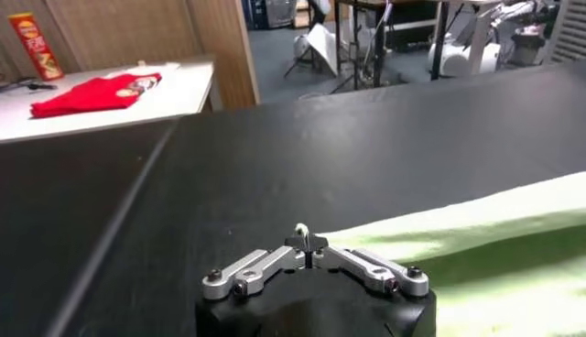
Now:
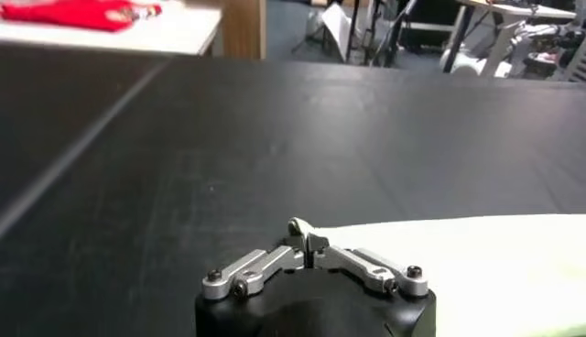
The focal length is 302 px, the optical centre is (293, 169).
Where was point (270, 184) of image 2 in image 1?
[277, 219]
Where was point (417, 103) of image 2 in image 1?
[396, 118]
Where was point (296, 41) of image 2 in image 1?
[287, 66]
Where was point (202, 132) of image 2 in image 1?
[215, 184]
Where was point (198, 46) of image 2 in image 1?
[198, 102]
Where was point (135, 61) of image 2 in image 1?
[148, 131]
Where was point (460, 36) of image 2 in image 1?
[441, 30]
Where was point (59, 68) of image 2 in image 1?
[88, 151]
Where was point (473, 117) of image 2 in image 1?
[449, 120]
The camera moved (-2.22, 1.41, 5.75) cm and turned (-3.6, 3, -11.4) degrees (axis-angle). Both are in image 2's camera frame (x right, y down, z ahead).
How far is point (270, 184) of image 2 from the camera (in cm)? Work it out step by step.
Same point in image 1: (277, 219)
Lens distortion: small
Corrected for the turn = (277, 219) rotated by (3.6, -3, 11.4) degrees = (254, 194)
Disparity in x = 254 - 270 = -16 px
Pixels from centre = 254 - 293 = -39 px
Depth = (focal length × move right - pixels from centre × move ahead) / disparity = (302 × (-2.22) - (-39) × 5.75) / (-16) = (-670.44 - (-224.25)) / (-16) = -446.19 / (-16) = 27.9 cm
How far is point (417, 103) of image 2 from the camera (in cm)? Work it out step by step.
Same point in image 1: (396, 118)
Lens distortion: small
Corrected for the turn = (396, 118) rotated by (3.6, -3, 11.4) degrees = (390, 119)
Disparity in x = 390 - 417 = -27 px
Pixels from centre = 390 - 293 = 97 px
Depth = (focal length × move right - pixels from centre × move ahead) / disparity = (302 × (-2.22) - 97 × 5.75) / (-27) = (-670.44 - 557.75) / (-27) = -1228.19 / (-27) = 45.5 cm
